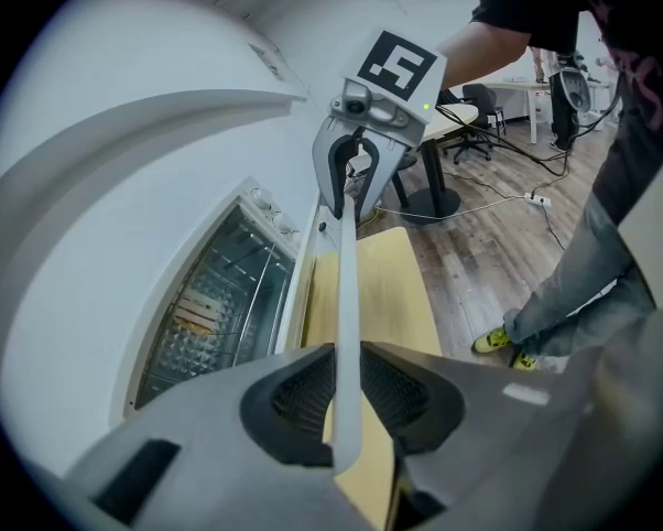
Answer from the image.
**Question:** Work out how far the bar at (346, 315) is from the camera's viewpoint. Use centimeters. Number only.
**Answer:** 12.3

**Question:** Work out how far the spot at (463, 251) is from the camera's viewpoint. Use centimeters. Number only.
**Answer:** 94.2

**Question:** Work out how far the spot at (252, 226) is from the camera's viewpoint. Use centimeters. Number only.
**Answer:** 30.6

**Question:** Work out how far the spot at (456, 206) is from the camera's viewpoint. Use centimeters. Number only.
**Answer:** 116.0

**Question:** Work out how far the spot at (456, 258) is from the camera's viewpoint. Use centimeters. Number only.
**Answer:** 94.7

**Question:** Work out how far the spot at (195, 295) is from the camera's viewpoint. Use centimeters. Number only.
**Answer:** 27.1

